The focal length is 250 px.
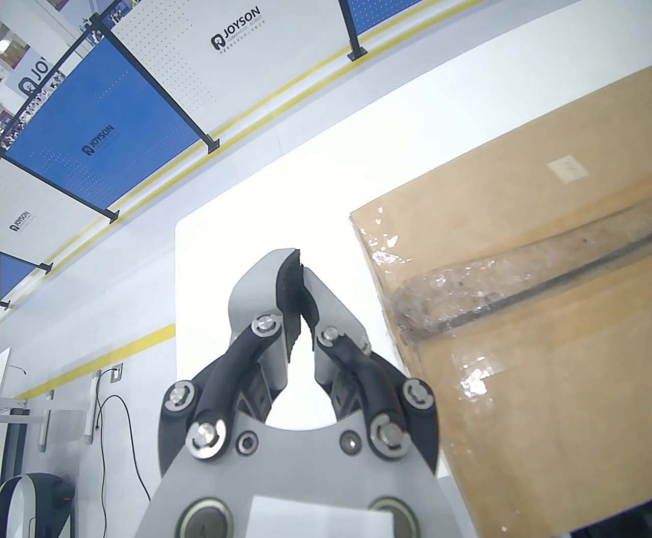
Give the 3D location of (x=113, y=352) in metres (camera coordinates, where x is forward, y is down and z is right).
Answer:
(1.785, 0.619, -1.487)

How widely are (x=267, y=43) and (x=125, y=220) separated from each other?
2167 millimetres

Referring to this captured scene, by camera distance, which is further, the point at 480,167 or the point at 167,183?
the point at 167,183

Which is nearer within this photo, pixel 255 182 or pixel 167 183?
pixel 255 182

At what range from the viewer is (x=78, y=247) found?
9.147ft

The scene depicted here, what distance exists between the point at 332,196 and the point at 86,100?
2.508 m

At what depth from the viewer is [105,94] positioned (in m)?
1.740

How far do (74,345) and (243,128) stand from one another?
98.99 inches

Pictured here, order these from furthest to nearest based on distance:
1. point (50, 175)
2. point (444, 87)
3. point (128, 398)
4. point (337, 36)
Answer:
point (50, 175)
point (337, 36)
point (128, 398)
point (444, 87)

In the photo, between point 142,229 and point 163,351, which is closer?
point 163,351

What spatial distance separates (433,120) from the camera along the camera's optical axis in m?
0.412

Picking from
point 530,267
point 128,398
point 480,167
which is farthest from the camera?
point 128,398

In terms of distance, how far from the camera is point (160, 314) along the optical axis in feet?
5.681

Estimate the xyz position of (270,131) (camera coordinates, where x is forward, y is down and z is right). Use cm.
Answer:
(201.7, -118.1, -31.9)

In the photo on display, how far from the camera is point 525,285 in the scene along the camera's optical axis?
15.3 centimetres

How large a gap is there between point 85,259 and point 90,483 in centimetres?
218.0

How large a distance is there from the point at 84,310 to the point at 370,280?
2.930m

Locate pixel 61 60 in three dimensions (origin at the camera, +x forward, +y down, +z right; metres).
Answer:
(1.478, -1.503, -1.760)

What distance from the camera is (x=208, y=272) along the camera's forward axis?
50.7 centimetres

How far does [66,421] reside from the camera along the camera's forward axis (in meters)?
1.735

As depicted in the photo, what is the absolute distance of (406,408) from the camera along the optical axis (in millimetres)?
72

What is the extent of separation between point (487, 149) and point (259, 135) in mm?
2231

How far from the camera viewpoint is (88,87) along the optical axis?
1.668 meters
